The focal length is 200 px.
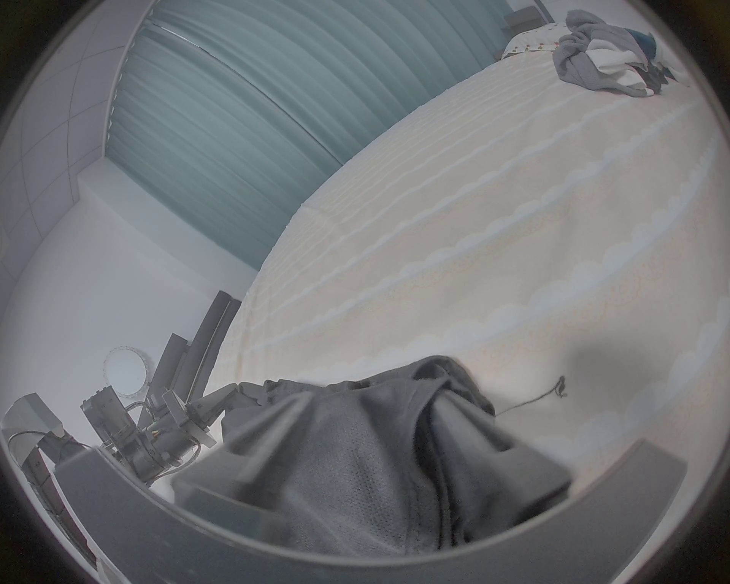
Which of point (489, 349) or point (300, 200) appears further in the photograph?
point (300, 200)

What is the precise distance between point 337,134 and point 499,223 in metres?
1.477

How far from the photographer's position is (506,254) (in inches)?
4.80

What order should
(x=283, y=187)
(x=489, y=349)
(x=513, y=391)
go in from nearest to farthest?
(x=513, y=391) < (x=489, y=349) < (x=283, y=187)

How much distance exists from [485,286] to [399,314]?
71 millimetres

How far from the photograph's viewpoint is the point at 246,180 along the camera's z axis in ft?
4.603

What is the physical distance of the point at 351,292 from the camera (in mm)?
232

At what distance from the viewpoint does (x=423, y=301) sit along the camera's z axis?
0.154 meters

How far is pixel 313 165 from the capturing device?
4.340 ft

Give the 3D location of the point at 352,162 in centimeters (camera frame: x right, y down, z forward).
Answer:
(-6.5, -66.9, 90.5)

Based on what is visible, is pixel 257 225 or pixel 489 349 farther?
pixel 257 225

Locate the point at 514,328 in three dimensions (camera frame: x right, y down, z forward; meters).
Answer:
(0.086, 0.021, 0.097)

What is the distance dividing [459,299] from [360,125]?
4.876 ft

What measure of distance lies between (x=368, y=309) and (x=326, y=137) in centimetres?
149.6

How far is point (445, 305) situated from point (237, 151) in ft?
6.196

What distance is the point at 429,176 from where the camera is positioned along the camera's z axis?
10.13 inches

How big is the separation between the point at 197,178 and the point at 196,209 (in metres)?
0.376

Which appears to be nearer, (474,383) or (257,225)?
(474,383)

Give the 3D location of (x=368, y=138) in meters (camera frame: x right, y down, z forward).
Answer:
(0.028, -1.064, 1.161)

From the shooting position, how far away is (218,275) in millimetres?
1858

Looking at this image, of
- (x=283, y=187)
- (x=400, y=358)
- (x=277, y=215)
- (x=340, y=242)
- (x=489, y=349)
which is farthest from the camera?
(x=277, y=215)

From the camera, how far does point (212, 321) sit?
1.708 m

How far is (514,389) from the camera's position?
0.265 feet
